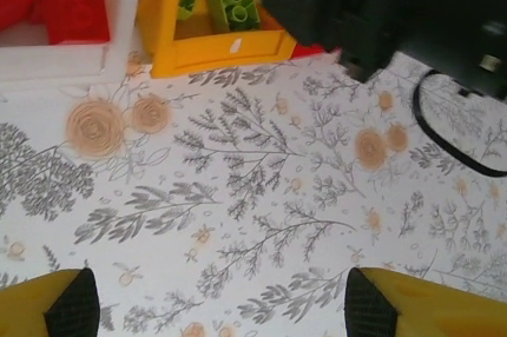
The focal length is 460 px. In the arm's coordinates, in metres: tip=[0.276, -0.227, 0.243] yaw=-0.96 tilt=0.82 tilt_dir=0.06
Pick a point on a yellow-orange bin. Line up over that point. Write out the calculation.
Yellow-orange bin: at (175, 58)
Spot straight below the gripper: (43, 250)
Gap right in the image ≈ 0.070 m
Gap up in the image ≈ 0.124 m
Image right, in the arm's axes = (cos(yaw), sin(yaw)) = (cos(-0.96), sin(-0.96)) = (0.574, -0.819)
Image up, in the arm's axes = (-sin(yaw), cos(yaw)) = (0.819, 0.574)
Move = gap right · image right + gap up · image up = 0.070 · (0.574, -0.819) + 0.124 · (0.819, 0.574) = (0.142, 0.014) m
New position = tip + move = (0.276, -0.227) + (0.142, 0.014) = (0.418, -0.213) m
Length of the move = √(0.142² + 0.014²) = 0.143 m
Lined up before moving (within 0.02 m)? 0.143 ≥ 0.02, so no
